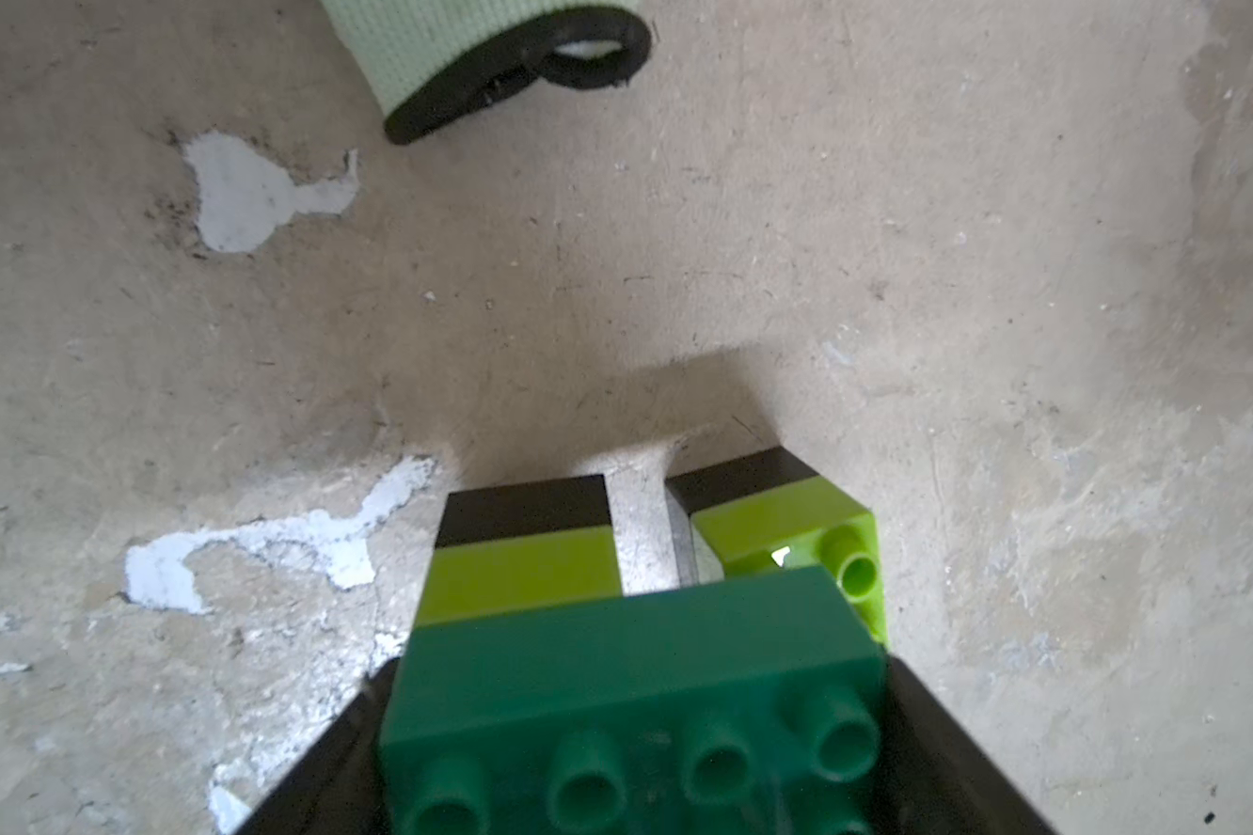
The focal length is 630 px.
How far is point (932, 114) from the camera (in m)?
0.155
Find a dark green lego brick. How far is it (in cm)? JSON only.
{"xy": [624, 748], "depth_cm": 7.7}
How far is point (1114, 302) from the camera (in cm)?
17.9
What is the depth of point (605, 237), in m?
0.139
